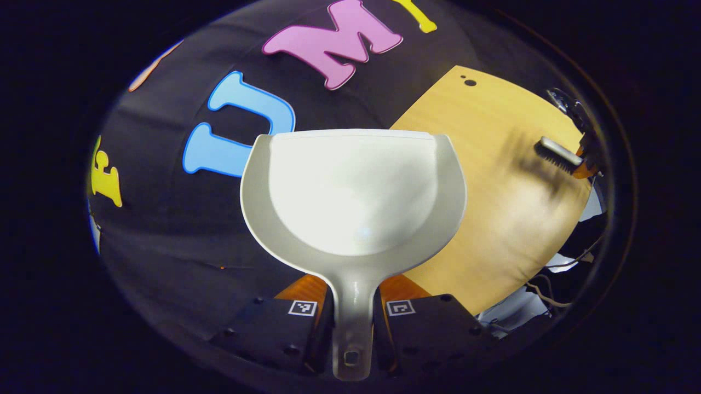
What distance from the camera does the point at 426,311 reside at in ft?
0.203

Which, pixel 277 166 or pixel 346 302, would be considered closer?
pixel 346 302

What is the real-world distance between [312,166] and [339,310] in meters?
0.126

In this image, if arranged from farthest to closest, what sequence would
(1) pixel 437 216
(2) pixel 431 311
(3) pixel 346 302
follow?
1. (1) pixel 437 216
2. (3) pixel 346 302
3. (2) pixel 431 311

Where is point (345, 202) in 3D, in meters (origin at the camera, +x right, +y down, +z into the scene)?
(-0.004, 0.002, 0.142)

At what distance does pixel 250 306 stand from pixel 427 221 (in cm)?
14.2

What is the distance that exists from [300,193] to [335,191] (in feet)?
0.098

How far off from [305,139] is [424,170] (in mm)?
109

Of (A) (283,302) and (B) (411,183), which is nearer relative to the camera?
(A) (283,302)

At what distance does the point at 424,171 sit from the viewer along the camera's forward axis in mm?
143

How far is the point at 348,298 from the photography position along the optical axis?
95mm

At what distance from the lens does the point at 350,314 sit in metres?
0.088

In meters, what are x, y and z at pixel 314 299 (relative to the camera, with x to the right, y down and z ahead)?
(-0.021, 0.067, 0.087)

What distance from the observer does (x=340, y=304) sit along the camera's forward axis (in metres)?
0.092

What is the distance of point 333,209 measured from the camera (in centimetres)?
14.1

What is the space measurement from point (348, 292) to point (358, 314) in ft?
0.061

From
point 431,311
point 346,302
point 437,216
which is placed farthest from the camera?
point 437,216

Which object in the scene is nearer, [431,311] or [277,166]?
[431,311]

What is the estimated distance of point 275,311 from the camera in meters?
0.062

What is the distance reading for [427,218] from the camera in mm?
136

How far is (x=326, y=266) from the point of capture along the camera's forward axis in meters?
0.115

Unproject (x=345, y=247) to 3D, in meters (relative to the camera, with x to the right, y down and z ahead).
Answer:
(-0.003, 0.043, 0.133)
